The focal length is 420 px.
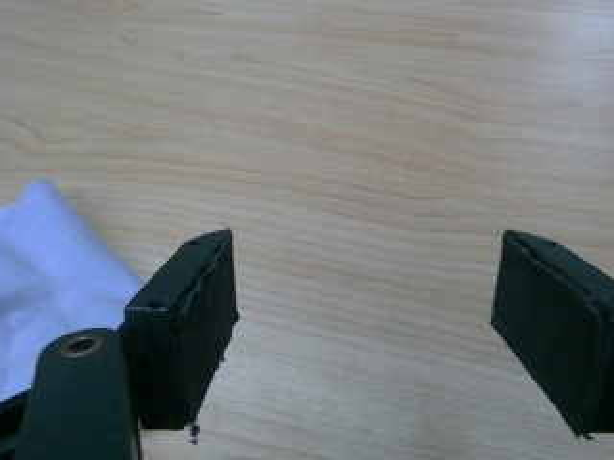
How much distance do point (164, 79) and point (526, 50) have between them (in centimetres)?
23.4

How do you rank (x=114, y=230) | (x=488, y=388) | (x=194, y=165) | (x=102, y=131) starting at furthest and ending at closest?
(x=102, y=131), (x=194, y=165), (x=114, y=230), (x=488, y=388)

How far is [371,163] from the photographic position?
0.21 metres

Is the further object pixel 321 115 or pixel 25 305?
pixel 321 115

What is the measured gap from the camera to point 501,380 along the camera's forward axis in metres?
0.14

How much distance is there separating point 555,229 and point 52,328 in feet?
0.67

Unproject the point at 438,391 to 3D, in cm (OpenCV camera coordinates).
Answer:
(4.5, 5.5, 14.0)

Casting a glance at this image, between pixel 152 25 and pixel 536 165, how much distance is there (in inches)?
11.11

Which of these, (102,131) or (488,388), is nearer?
(488,388)

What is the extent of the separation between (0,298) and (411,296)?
15.1 centimetres

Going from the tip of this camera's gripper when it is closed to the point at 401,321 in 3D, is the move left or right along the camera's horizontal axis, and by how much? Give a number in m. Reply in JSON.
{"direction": "right", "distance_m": 0.021}

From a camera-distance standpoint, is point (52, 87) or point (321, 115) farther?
point (52, 87)

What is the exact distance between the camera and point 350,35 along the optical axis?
0.939 ft

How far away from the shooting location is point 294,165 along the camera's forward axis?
0.696 feet

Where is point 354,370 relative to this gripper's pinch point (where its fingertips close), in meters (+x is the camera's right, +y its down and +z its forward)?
(0.002, 0.044, 0.035)

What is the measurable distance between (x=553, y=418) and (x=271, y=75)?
0.756ft

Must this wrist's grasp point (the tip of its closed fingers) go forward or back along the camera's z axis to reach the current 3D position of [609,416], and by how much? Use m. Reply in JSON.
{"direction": "back", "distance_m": 0.046}

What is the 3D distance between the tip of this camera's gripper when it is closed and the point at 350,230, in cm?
7.3

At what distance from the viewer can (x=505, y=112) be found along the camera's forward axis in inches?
8.85

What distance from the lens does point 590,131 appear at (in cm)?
21.1

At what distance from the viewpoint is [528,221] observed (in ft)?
0.59

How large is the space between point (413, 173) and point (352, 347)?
0.09 metres

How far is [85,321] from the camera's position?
0.15 meters

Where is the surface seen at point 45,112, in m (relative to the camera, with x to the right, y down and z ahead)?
(-0.157, -0.071, 0.258)

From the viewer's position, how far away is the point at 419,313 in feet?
0.52

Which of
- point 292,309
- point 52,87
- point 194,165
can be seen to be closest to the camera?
point 292,309

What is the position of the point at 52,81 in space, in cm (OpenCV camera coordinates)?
(-16.5, -9.7, 27.8)
